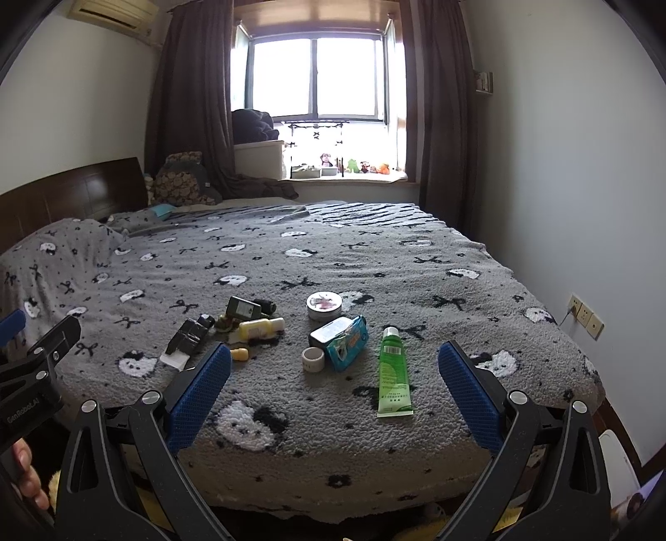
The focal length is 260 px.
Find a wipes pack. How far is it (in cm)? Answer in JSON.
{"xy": [346, 343], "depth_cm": 37.3}
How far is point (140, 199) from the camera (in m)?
1.428
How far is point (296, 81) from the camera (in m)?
2.034
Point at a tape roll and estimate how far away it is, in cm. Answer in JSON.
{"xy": [312, 358], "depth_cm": 37.4}
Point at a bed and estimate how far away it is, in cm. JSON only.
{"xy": [374, 258], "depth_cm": 74.0}
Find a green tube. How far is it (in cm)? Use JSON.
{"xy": [391, 372], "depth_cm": 34.2}
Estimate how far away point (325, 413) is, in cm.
29.4
